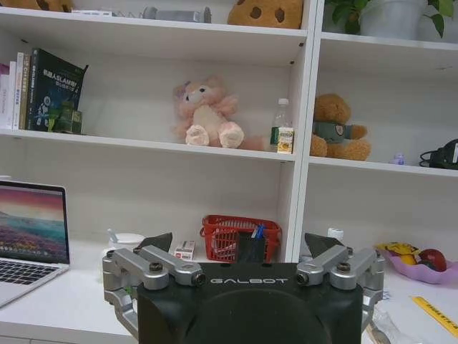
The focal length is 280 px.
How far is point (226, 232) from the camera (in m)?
0.847
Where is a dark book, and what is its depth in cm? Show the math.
Location: (54, 79)
Opposite edges: (28, 87), (78, 99)
Size in the image = √((78 - 28)² + (99 - 87)²) = 51 px
Real size ≈ 17.8 cm
Depth = focal length × real size / size in the image = 280 × 17.8 / 51 = 97.7 cm
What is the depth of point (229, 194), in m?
1.031
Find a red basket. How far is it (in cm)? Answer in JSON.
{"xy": [220, 231], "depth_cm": 85.2}
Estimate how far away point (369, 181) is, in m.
1.015
